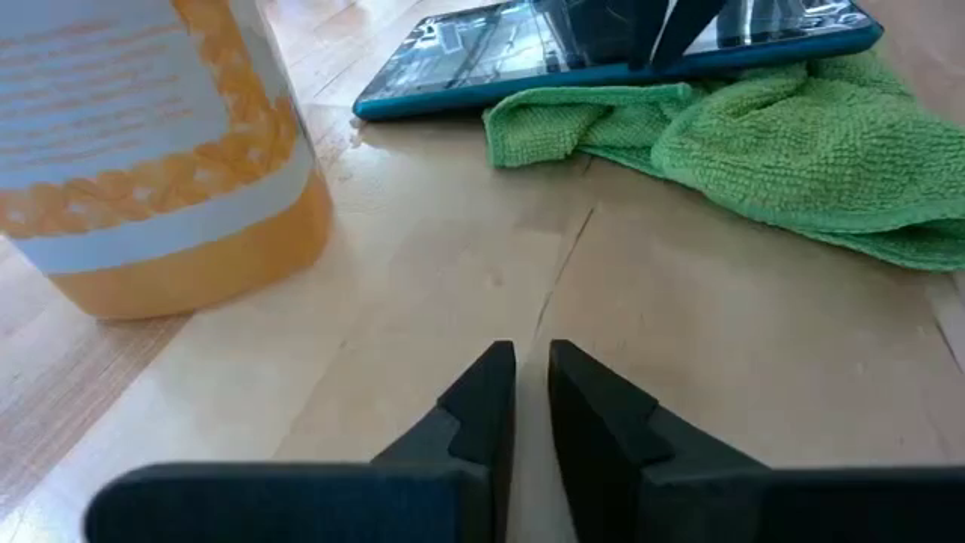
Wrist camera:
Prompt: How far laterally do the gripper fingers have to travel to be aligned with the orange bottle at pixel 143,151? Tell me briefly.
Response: From here, 8.9cm to the left.

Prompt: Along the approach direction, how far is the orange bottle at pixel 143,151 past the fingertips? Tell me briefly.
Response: About 1.8cm along the axis.

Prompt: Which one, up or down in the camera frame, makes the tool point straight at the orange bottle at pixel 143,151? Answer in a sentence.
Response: Move the hand up.

